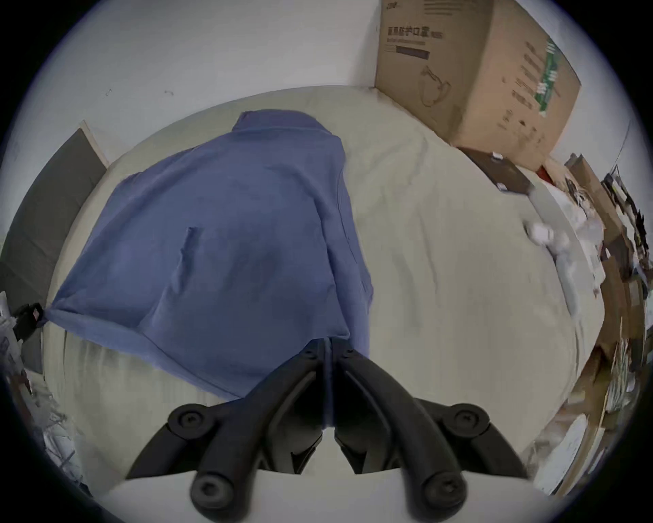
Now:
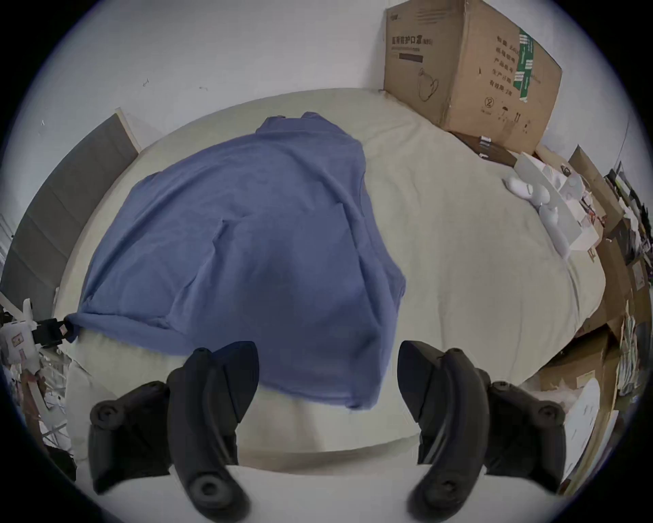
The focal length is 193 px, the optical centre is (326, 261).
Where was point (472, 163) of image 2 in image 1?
[490, 202]
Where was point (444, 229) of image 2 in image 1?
[460, 336]
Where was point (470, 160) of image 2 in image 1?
[488, 197]
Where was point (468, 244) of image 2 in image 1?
[483, 351]
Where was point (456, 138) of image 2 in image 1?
[469, 160]
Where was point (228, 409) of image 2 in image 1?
on the gripper
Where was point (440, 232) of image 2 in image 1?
[455, 344]
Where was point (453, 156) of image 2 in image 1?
[471, 194]
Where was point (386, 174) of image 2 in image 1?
[393, 245]
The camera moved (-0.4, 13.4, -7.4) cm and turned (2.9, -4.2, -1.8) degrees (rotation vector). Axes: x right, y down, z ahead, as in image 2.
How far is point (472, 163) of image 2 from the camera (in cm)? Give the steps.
Match in image 1: (490, 202)
Lens distortion: too large to triangulate
Depth by eye ≈ 31.7 cm
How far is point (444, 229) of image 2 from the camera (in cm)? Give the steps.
Match in image 1: (460, 336)
Lens distortion: too large to triangulate
Depth by eye ≈ 22.2 cm
